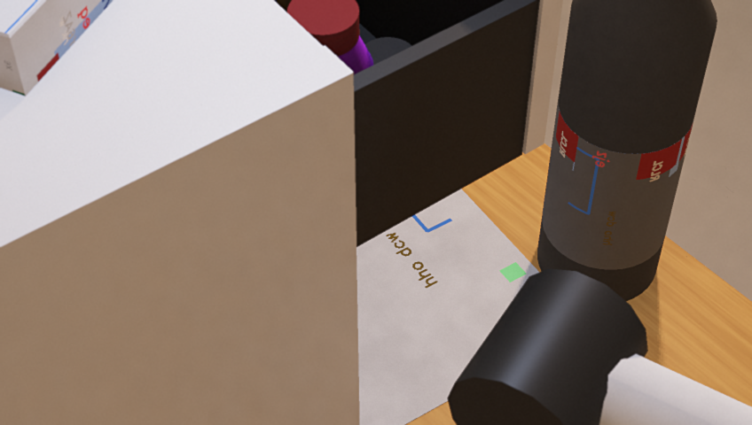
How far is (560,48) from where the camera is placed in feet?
7.238

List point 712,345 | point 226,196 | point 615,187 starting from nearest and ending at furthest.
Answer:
1. point 226,196
2. point 615,187
3. point 712,345

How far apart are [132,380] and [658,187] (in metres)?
0.460

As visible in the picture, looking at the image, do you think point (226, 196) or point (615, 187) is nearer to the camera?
point (226, 196)

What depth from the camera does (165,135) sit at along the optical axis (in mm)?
458

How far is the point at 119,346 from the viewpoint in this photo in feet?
1.625

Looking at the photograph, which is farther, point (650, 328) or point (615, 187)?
point (650, 328)

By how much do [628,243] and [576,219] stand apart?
4.0 cm

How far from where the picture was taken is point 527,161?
1052 millimetres

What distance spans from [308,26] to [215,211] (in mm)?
108

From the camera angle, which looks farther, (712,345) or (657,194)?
(712,345)

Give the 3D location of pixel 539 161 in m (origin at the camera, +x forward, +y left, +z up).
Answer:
(1.052, -0.129, 0.040)

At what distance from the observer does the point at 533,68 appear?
60.3 cm

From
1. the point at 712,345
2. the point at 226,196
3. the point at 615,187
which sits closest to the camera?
the point at 226,196

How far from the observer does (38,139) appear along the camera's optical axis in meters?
0.458

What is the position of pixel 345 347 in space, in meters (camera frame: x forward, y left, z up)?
(0.597, 0.014, -0.060)

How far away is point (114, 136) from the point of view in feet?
1.504

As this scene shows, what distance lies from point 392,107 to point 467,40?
0.043m

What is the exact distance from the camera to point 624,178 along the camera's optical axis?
857 mm

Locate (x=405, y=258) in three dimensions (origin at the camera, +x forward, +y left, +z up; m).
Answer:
(0.985, -0.022, -0.034)

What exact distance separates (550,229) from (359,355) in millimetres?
160

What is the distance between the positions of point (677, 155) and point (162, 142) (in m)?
0.484

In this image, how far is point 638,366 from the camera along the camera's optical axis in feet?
1.589
